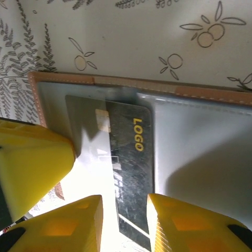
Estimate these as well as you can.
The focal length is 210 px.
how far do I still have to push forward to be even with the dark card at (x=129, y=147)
~21 millimeters
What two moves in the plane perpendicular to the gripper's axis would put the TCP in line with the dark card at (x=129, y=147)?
right: 2 millimeters, up: 17 millimeters
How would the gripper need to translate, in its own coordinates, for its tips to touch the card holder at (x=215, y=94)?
right: 31 millimeters, up: 52 millimeters, back: 1 millimeter
